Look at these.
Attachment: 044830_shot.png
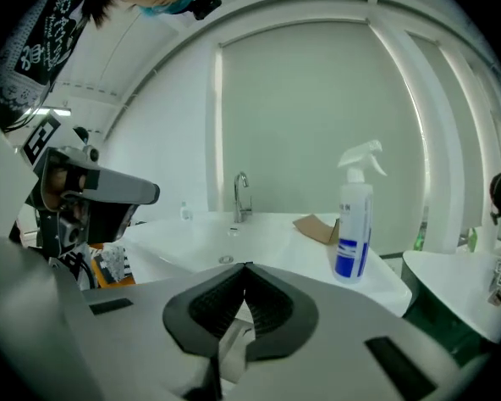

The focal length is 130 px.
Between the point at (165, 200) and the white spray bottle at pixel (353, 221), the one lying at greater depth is the point at (165, 200).
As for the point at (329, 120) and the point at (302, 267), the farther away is the point at (329, 120).
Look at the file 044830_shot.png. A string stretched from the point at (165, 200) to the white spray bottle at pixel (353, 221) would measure 1271 mm.
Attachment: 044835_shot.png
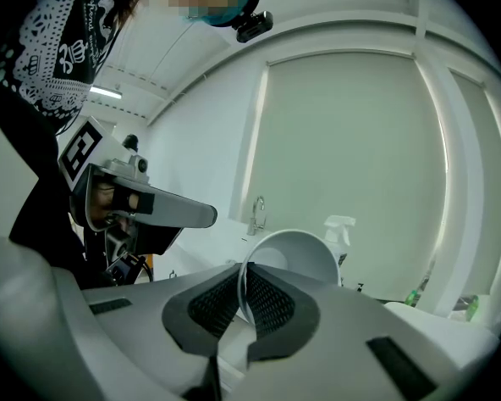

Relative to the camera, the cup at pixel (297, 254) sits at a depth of 126 mm.
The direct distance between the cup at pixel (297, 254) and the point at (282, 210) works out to 850 mm.
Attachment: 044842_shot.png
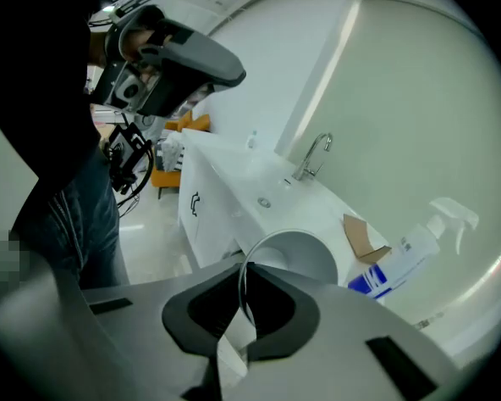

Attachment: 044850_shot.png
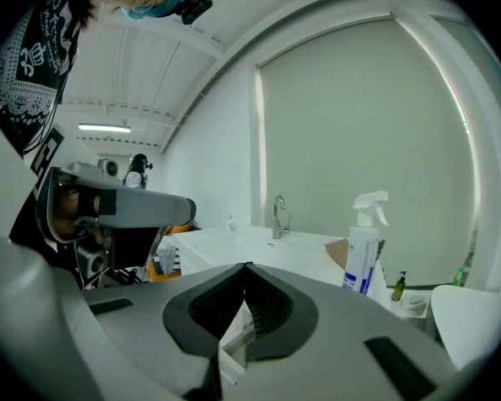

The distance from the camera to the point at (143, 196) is 77 mm.
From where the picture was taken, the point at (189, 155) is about 1862 mm away.
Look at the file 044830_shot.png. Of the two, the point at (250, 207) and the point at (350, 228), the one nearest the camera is the point at (350, 228).
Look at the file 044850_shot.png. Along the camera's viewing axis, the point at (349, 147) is 657 mm out.
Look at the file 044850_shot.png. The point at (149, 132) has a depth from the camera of 2609 mm.
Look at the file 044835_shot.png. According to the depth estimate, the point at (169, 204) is 102 mm from the camera.
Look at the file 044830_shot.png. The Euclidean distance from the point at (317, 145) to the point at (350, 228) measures 734 mm.
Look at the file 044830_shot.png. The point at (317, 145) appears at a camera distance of 727 mm.
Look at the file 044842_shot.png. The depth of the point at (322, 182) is 752 mm.
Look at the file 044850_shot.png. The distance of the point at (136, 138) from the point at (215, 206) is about 3760 mm.
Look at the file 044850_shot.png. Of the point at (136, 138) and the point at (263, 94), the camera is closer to the point at (263, 94).
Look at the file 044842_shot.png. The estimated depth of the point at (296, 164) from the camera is 865 mm.
